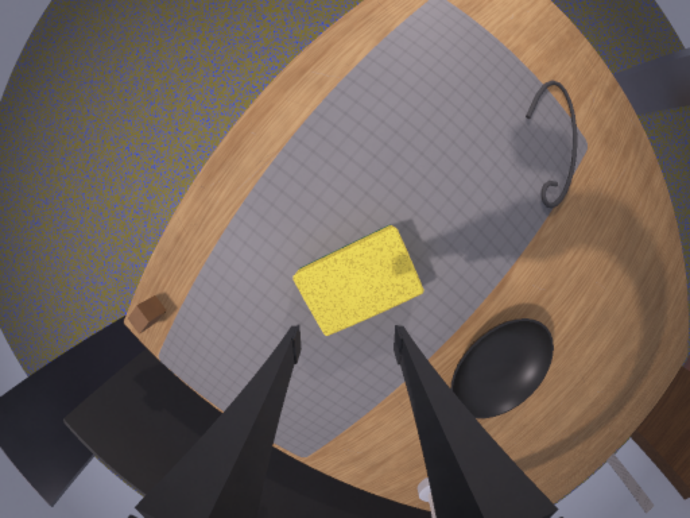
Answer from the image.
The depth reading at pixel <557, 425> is 320mm.
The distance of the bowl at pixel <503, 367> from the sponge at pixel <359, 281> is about 229mm.
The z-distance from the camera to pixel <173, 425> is 411mm.
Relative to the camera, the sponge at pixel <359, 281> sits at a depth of 239mm.
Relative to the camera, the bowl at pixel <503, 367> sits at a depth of 286mm.
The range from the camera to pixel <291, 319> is 282mm.
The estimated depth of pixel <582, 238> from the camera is 252mm.
